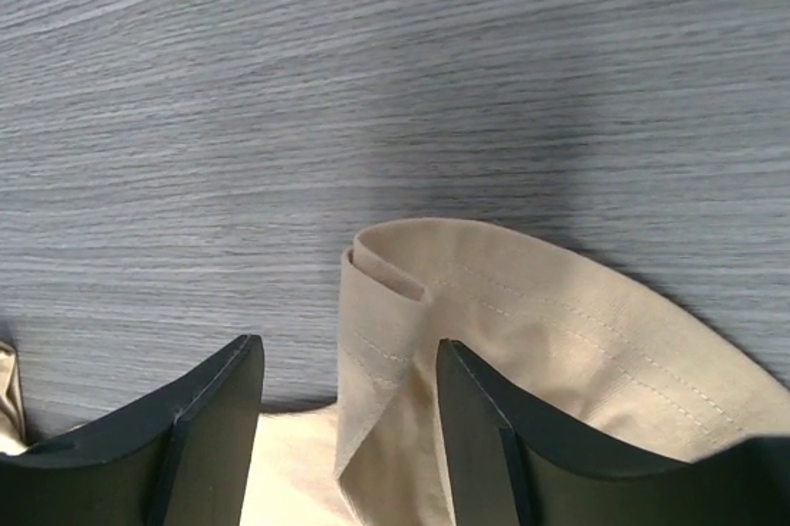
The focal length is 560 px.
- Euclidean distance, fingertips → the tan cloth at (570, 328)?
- Distance is 6.4 cm.
